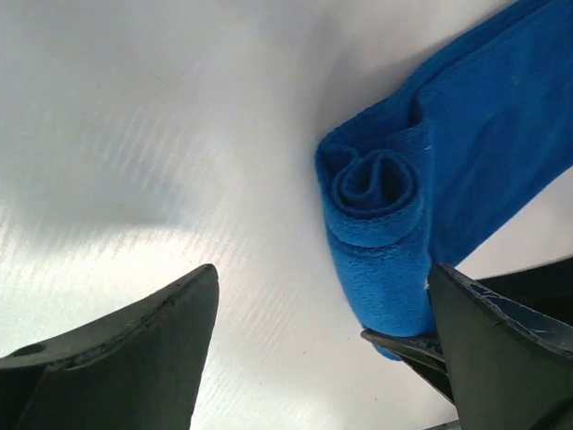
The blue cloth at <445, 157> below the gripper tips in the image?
No.
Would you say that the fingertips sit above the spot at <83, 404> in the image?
Yes.
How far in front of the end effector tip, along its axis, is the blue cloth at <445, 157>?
About 3.6 inches.
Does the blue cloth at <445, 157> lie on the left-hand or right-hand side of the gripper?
Right.
